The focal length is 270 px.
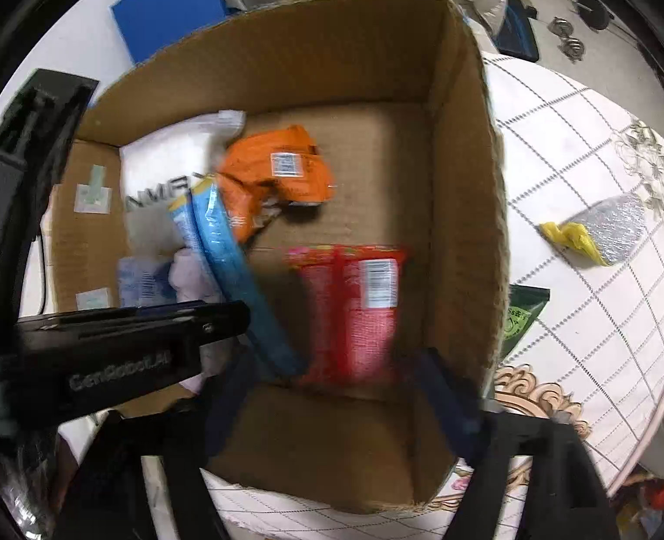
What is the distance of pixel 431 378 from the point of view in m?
0.09

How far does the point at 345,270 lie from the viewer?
16.1 centimetres

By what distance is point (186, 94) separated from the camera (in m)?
0.15

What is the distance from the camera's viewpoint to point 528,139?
155 mm

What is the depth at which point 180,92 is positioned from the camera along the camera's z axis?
0.14 metres

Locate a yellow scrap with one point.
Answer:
[599,232]

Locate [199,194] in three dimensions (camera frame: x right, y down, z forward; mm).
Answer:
(-86, -49, 154)

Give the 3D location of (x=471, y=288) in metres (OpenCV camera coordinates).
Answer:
(0.057, 0.007, 0.099)

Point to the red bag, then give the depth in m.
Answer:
(359,307), 0.157 m

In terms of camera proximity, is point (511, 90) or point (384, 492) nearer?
point (384, 492)

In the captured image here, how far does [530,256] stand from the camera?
166 mm

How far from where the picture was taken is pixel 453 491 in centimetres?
19.7

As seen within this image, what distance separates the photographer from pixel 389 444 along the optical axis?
0.476 feet

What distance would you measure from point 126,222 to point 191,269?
0.244 feet

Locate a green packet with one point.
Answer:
(518, 320)

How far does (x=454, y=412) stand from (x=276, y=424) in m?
0.14

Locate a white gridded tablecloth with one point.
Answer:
[577, 333]

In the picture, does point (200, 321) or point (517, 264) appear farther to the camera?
point (517, 264)

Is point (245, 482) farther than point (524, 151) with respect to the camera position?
No

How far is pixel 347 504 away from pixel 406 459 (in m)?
0.05

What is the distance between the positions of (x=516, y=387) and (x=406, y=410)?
0.341ft
